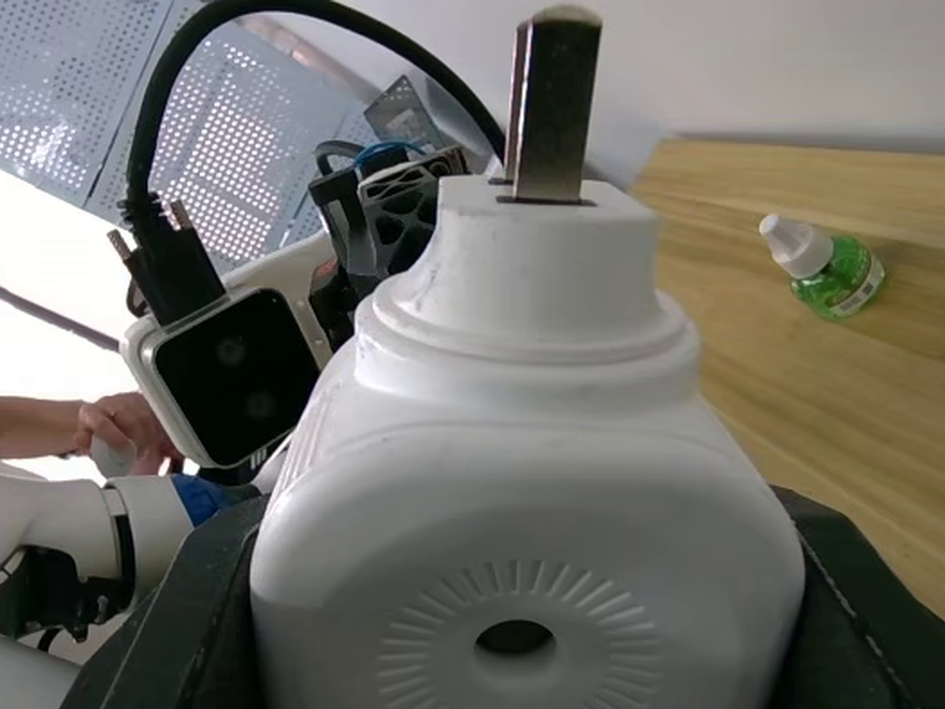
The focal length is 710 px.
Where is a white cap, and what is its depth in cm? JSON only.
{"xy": [803, 251], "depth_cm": 43.2}
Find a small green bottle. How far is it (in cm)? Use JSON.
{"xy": [836, 270], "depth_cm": 44.0}
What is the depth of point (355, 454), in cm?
6.5
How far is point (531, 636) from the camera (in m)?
0.077
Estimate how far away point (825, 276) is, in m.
0.444
